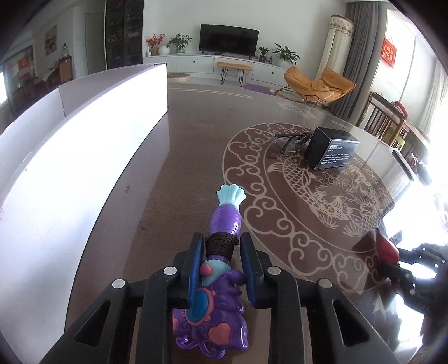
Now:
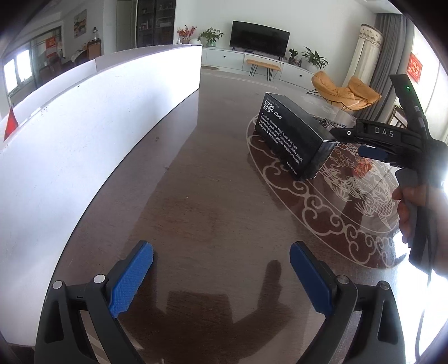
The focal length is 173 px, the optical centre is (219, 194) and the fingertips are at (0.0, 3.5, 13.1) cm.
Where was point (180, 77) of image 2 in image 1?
[146, 105]
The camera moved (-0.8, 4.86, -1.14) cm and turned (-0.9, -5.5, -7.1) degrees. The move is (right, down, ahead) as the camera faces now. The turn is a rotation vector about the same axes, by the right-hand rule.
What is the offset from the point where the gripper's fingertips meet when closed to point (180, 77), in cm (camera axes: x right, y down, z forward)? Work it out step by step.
Match in image 1: (146, 105)
Lens distortion: too large to triangulate
Depth ≈ 23.5 cm
Right of the camera ≈ -6.4 cm
Down from the camera ≈ -19.4 cm
Offset = (right, down, depth) - fingertips = (-6.4, -19.4, 23.5) - (0.0, 3.5, 13.1) = (-6.4, -22.9, 10.4) cm
Between the fingers? no
